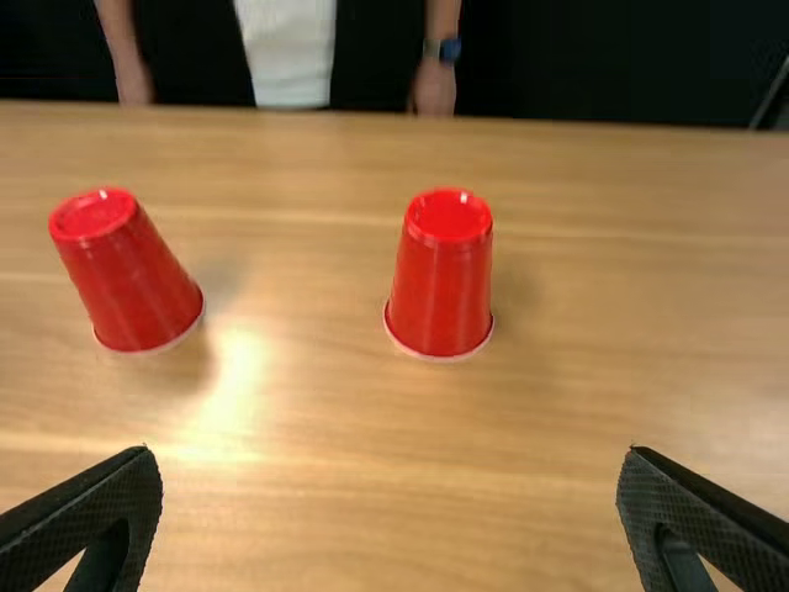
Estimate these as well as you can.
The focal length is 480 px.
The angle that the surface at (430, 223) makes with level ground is 0°.
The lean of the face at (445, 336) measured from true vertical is 10°.
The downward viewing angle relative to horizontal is 48°.
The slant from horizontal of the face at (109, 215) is 7°.
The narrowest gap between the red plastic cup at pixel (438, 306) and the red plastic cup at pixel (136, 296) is 16 centimetres.
